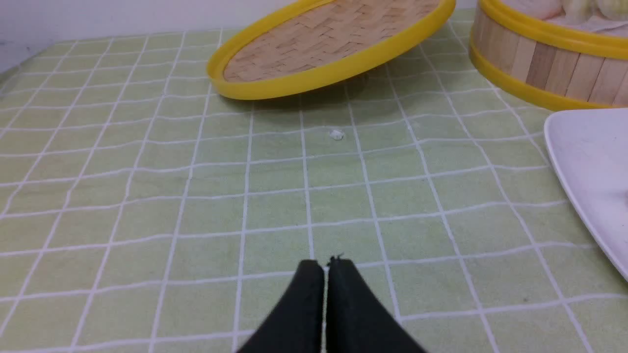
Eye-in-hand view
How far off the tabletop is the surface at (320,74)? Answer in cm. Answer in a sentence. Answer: It's 6.0 cm up.
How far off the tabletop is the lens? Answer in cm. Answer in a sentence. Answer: The camera is at 23.5 cm.
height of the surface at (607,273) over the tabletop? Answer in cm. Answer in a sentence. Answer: Its height is 0.0 cm.
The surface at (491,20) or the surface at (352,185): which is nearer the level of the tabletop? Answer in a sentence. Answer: It's the surface at (352,185).
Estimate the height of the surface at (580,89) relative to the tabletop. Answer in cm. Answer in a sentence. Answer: It's 2.6 cm up.
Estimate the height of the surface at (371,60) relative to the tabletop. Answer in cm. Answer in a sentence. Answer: Its height is 6.7 cm.
